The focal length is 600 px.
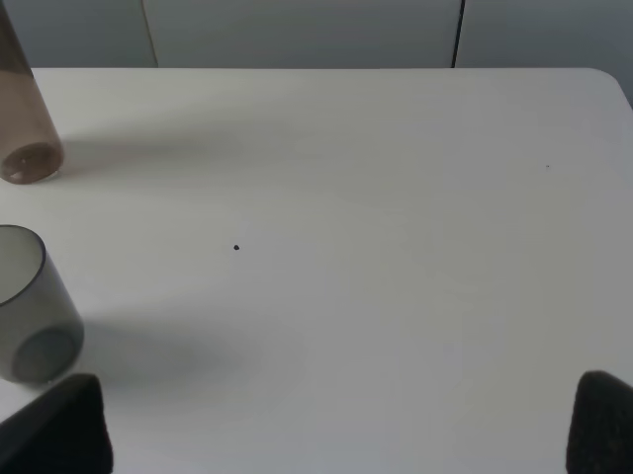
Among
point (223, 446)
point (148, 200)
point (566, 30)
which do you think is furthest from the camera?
point (566, 30)

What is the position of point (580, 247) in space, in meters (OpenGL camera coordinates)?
(0.211, -0.007, -0.491)

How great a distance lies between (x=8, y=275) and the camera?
394 mm

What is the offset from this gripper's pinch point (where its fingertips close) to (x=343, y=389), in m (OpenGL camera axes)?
(0.014, -0.072, -0.283)

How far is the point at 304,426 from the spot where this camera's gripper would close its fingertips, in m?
0.28

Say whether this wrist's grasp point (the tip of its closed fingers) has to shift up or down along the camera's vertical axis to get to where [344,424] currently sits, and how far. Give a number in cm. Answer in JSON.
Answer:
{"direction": "down", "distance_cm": 8.9}

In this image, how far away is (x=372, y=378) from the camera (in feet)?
1.34

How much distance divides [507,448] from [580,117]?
0.38 m

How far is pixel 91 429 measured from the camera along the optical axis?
12.1 centimetres

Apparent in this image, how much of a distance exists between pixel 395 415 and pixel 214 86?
0.43 meters

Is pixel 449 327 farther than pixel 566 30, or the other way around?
pixel 566 30

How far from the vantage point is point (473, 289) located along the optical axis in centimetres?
46.1

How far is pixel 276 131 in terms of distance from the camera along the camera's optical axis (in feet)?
2.00

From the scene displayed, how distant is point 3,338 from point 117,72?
42.3 cm

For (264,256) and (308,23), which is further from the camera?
(308,23)

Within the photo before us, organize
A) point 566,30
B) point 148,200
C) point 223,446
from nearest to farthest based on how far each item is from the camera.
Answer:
point 223,446
point 148,200
point 566,30

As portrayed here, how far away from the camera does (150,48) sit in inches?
31.09

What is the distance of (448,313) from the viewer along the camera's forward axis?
44.5 cm

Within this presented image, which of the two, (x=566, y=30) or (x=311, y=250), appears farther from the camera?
(x=566, y=30)

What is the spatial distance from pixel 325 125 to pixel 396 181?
111 mm

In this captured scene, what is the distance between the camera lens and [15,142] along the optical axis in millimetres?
527

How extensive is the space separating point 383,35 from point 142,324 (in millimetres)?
499

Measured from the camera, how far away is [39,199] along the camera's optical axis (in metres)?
0.54

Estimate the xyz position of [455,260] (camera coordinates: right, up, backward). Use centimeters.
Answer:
(10.9, -1.8, -48.2)

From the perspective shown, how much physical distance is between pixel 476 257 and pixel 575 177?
0.473 feet

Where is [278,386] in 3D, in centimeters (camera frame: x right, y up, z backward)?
(-2.7, -10.0, -40.5)

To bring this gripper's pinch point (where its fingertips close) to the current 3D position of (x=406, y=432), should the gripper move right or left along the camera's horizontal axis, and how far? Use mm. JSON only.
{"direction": "right", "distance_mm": 53}
